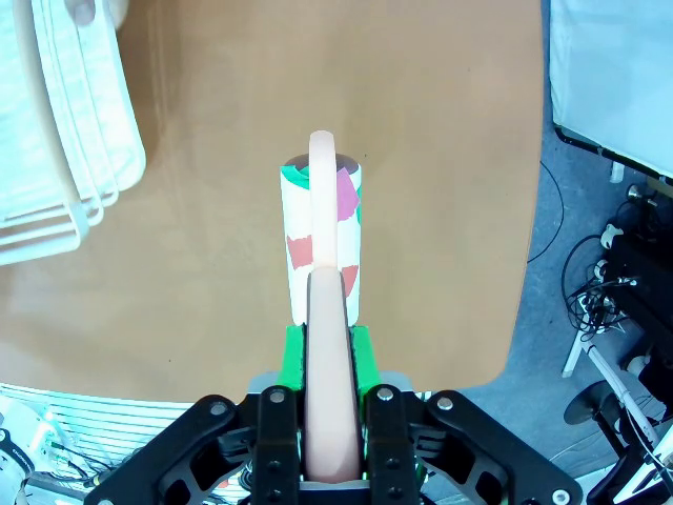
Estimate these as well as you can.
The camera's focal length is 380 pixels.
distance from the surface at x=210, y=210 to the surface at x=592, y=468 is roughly 3.108 metres
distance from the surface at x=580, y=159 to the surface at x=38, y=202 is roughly 1.528 metres
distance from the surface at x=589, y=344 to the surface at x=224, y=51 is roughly 1.896 metres
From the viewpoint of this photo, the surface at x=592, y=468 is 2.082 metres away.
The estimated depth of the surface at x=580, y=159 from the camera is 1.171 metres.
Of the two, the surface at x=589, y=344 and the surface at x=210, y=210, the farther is the surface at x=589, y=344.
